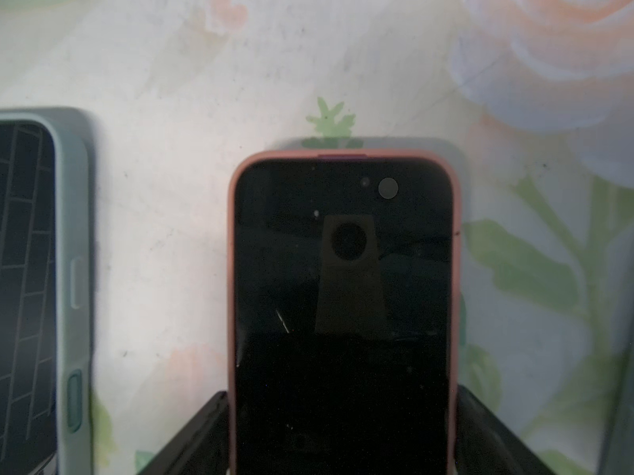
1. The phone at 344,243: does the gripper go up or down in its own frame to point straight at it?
Up.
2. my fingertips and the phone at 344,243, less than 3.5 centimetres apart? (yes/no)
No.
